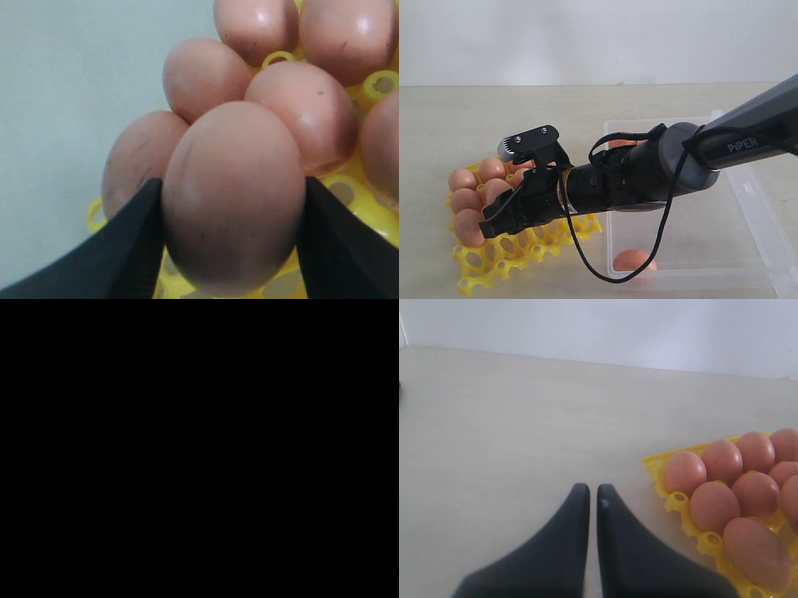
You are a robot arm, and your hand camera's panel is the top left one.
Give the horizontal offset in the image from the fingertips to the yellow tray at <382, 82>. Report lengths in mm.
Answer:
61 millimeters to the right
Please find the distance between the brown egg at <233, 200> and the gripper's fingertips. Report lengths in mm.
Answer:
30 millimeters
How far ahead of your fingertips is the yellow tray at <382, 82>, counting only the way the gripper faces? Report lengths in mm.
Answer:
39 millimeters
